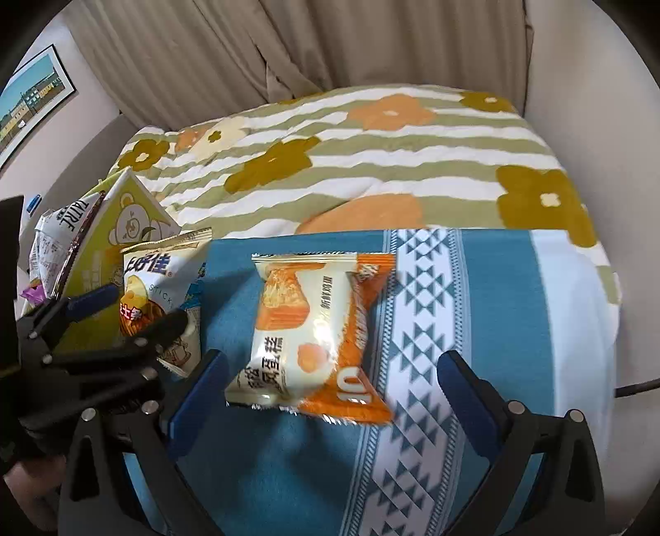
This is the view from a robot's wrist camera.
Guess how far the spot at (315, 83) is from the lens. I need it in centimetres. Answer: 88.7 centimetres
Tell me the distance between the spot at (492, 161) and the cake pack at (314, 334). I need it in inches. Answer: 23.9 inches
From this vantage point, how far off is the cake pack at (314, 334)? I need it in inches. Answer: 5.2 inches
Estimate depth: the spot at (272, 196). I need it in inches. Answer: 22.1 inches
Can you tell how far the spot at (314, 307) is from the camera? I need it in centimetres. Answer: 13.9 centimetres
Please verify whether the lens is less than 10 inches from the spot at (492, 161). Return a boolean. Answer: false
